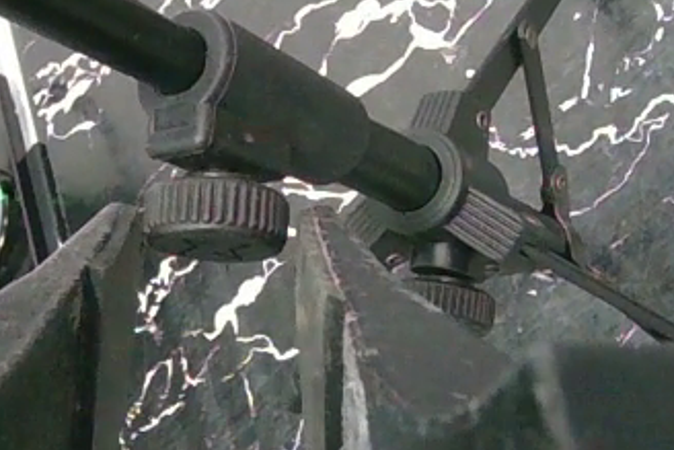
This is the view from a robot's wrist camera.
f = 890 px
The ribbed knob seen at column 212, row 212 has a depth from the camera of 5 inches.
